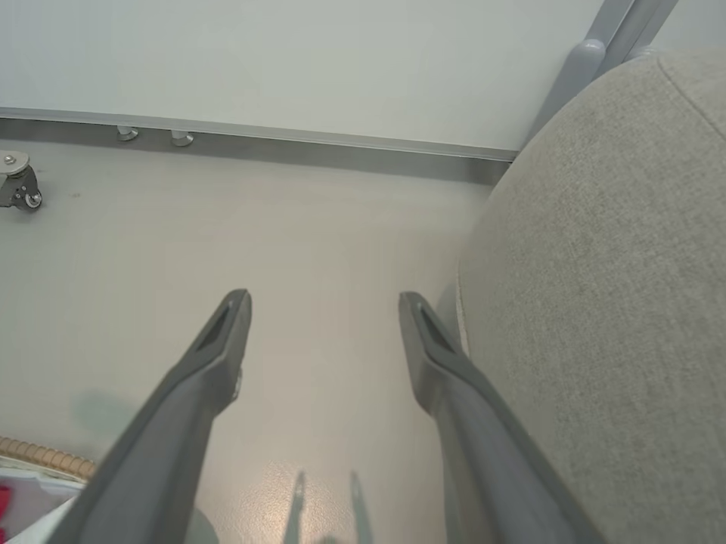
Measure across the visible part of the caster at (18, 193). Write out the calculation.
Physical span: about 5.5 cm
Edge pixels: (16, 207), (22, 170)
Span in the image = sqrt((22 - 16)^2 + (207 - 170)^2) = 37 px
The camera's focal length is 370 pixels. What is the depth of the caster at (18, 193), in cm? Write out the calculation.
Depth = focal length * physical span / span in the image = 370 * 5.5 / 37 = 55.0 cm
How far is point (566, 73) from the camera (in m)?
0.446
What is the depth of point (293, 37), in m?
0.458
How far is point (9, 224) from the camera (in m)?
0.547
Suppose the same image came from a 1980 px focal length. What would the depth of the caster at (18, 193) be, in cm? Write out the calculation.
Depth = focal length * physical span / span in the image = 1980 * 5.5 / 37 = 294.3 cm
